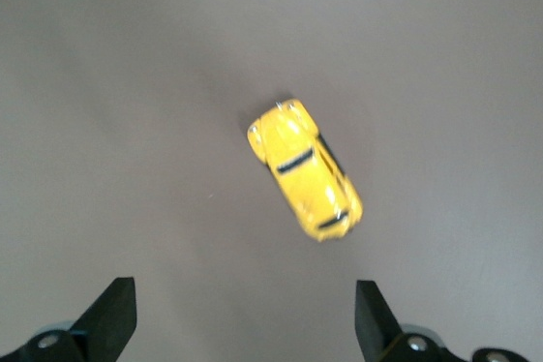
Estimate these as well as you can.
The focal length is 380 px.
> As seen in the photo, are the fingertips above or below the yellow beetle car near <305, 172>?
below
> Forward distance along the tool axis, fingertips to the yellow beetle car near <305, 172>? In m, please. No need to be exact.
0.09 meters
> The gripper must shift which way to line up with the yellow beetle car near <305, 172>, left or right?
right
